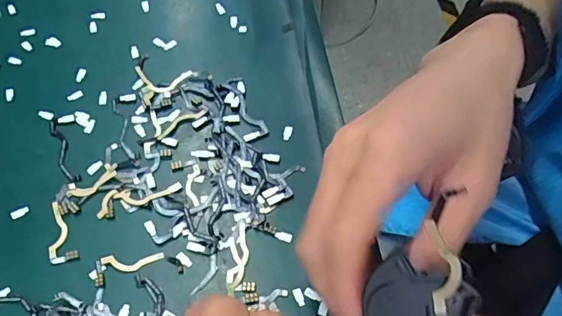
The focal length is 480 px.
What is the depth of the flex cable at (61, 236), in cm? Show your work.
Endpoints: (52, 201), (72, 258)
True span ≈ 3.7 cm
Span in the image = √((72 - 52)² + (258 - 201)²) = 60 px
Depth = focal length · true span / span in the image = 480 · 3.7 / 60 = 29.6 cm
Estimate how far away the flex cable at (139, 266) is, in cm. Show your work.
Endpoints: (93, 279), (185, 266)
True span ≈ 5.6 cm
Span in the image = √((185 - 93)² + (279 - 266)²) = 93 px
Depth = focal length · true span / span in the image = 480 · 5.6 / 93 = 28.9 cm
